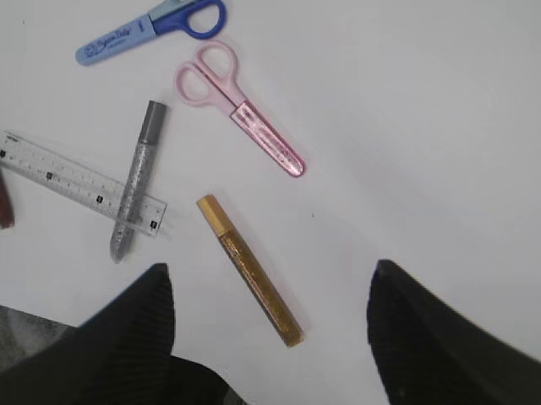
Length of the gold glue pen (longest side)? A rough figure will do.
About 13 cm
Does the gold glue pen measure less than 3 cm from side to side?
Yep
